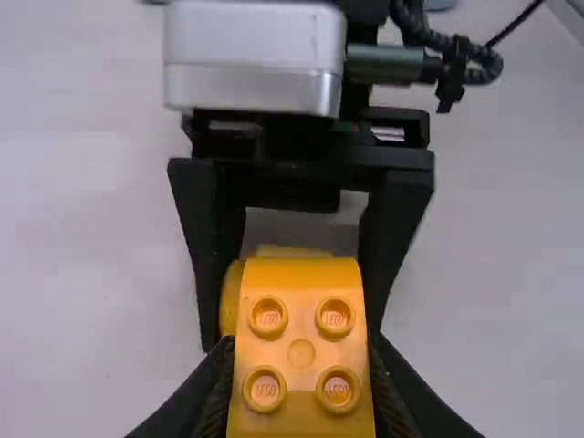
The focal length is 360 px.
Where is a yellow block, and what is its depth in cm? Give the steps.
Location: (301, 371)
Opposite edges: (235, 347), (367, 347)
Size in the image = 367 − 235 = 132 px
Physical size ≈ 3.0 cm
Distance from the camera = focal length × physical size ÷ size in the image = 360 × 3.0 ÷ 132 = 8.2 cm
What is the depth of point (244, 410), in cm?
7.7
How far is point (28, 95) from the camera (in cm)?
29.2
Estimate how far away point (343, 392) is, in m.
0.078
